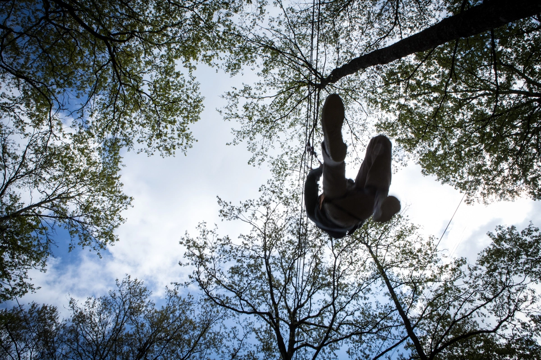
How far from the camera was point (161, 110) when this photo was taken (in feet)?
26.2

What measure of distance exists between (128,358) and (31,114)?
11994mm

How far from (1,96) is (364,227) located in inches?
528

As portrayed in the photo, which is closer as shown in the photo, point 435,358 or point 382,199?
point 382,199

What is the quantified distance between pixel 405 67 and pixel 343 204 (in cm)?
752

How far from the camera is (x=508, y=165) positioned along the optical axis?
8.69 m

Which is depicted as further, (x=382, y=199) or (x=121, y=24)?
(x=121, y=24)

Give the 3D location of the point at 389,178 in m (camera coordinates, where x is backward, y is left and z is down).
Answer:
(-2.92, -1.52, -0.02)

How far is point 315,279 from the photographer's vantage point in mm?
8984

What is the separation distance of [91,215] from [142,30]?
8.59m

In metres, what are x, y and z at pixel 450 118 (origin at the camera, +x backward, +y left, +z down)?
(-8.68, -6.84, -2.36)

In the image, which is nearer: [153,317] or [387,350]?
[387,350]

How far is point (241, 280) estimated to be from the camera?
9914 millimetres

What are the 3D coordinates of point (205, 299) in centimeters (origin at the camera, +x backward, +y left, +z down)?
(-901, 257, 470)

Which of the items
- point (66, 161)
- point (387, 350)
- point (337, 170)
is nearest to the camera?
point (337, 170)

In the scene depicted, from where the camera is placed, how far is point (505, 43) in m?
7.53

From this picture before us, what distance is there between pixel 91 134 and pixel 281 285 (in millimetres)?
8999

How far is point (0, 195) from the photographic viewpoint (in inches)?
374

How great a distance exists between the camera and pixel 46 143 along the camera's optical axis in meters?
6.57

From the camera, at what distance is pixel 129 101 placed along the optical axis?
305 inches

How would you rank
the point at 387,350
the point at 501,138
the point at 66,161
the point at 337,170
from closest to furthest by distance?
the point at 337,170 < the point at 387,350 < the point at 501,138 < the point at 66,161

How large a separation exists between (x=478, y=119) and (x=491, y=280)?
5992 mm

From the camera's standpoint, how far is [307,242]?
944 cm
